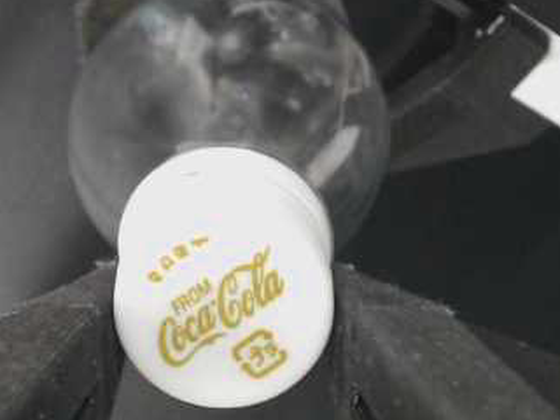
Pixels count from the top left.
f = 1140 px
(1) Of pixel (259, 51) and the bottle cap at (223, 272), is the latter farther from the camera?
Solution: no
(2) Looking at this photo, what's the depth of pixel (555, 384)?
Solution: approx. 102 mm
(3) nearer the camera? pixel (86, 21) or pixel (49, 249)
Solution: pixel (86, 21)
